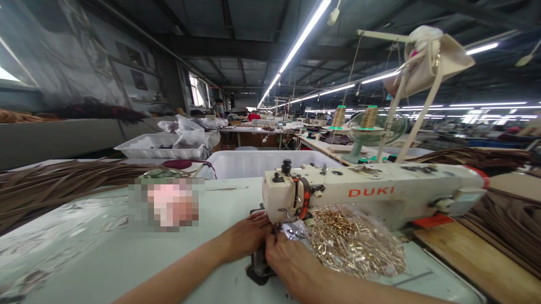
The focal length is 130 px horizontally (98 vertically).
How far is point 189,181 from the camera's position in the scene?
346 millimetres

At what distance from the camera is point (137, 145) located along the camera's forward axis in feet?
4.88

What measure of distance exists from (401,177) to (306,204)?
234mm

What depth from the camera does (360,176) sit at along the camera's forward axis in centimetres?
25.5

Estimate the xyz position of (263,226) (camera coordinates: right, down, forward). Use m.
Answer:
(-0.016, 0.234, 0.318)

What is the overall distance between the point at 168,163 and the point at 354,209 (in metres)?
0.92

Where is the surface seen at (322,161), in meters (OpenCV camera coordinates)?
(0.454, 0.107, 1.135)

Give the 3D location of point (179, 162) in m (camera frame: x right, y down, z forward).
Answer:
(-0.524, 0.080, 0.812)

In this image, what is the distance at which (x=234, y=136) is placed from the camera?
2.72 meters

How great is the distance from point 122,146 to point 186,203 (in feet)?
5.12

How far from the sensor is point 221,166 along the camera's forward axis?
46.54 inches

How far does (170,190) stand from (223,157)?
872mm

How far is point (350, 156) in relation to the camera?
1009mm

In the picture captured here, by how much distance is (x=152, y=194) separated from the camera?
11.42 inches

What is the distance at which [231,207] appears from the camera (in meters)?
0.41

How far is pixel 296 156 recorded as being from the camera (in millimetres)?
1325
